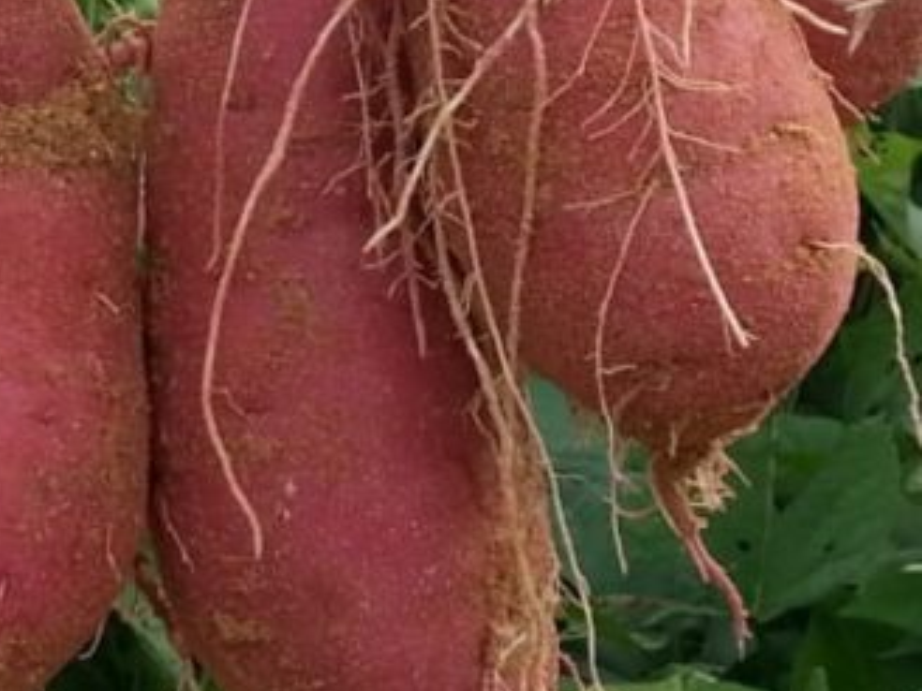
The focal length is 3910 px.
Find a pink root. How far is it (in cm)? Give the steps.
Position in the image: (695, 543)
Edges: (656, 462), (749, 641)
Span in the image = √((749 - 656)² + (641 - 462)²) = 202 px
Physical span ≈ 3.7 cm
Depth = focal length · physical span / span in the image = 3910 · 3.7 / 202 = 71.6 cm
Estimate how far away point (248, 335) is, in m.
0.71
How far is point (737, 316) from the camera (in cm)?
67.4
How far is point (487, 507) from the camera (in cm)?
72.4
